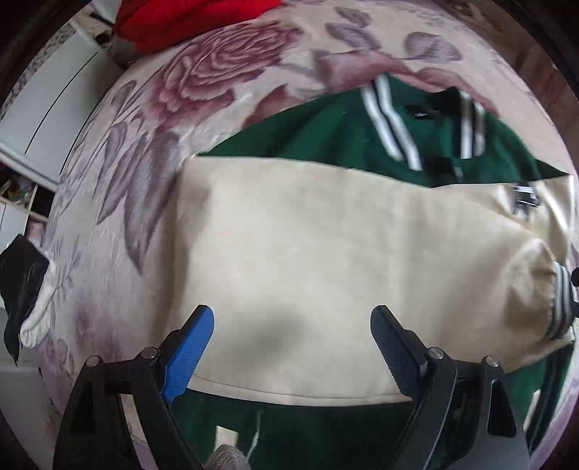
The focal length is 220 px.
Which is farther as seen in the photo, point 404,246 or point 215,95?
point 215,95

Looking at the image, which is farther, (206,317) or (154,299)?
(154,299)

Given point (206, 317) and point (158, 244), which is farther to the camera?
point (158, 244)

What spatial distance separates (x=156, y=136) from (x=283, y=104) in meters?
0.25

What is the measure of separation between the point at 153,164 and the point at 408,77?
0.48m

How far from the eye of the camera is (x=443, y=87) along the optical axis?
26.0 cm

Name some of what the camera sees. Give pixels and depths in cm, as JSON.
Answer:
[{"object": "plush floral blanket", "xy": [216, 79], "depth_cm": 34.9}, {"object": "flowered blanket", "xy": [144, 162], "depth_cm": 32.3}]

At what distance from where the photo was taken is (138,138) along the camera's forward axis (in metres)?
0.35

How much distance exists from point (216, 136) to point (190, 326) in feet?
0.98

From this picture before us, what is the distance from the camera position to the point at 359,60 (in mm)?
306

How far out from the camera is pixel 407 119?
8.84 inches

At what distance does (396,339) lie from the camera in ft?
0.27

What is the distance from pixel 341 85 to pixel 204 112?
239 mm

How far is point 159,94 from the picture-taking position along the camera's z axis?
38.1 centimetres

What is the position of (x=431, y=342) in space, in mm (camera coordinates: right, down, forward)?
(140, 96, 170)

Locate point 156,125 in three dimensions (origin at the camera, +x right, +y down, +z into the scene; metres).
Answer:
(-0.265, -0.239, 0.346)

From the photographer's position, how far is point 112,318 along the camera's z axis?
9.98 inches

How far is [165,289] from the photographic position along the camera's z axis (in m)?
0.25
